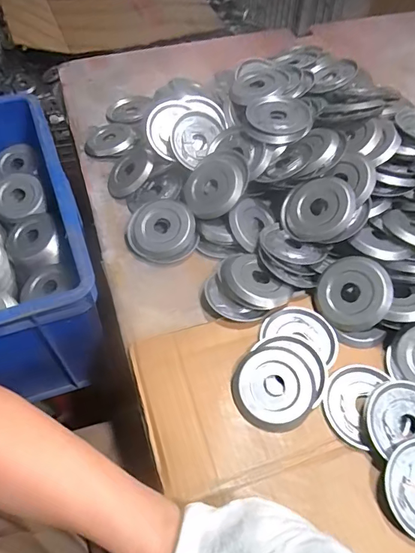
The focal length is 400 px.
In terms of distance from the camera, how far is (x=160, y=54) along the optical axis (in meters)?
0.910

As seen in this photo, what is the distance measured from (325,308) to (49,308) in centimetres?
31.9

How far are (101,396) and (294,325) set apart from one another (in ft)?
1.303

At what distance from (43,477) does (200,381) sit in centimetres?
18.7

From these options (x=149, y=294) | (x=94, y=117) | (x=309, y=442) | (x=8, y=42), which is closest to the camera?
(x=309, y=442)

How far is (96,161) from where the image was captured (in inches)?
26.05

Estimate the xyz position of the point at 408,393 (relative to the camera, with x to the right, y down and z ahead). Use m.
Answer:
(0.208, 0.122, 0.417)

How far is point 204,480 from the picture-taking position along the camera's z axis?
1.257 feet

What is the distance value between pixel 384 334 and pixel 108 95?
65.6 centimetres

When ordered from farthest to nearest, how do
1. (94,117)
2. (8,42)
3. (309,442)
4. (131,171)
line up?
1. (8,42)
2. (94,117)
3. (131,171)
4. (309,442)

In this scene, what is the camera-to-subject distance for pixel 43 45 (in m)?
1.458

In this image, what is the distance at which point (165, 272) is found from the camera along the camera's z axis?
537 mm

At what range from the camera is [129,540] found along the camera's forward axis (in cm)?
29.4

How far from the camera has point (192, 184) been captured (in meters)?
0.555

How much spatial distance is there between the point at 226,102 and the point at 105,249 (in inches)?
11.80

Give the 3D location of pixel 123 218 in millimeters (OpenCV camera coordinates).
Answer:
(-121, -84, 580)

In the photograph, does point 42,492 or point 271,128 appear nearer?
point 42,492

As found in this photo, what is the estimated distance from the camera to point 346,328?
46.4 cm

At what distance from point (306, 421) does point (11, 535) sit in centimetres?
29.0

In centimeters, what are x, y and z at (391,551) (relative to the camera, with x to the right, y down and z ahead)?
(16.2, 24.1, 35.2)

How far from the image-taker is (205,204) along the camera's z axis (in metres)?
0.551

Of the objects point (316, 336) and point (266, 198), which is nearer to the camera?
point (316, 336)

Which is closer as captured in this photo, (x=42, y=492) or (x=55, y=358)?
(x=42, y=492)
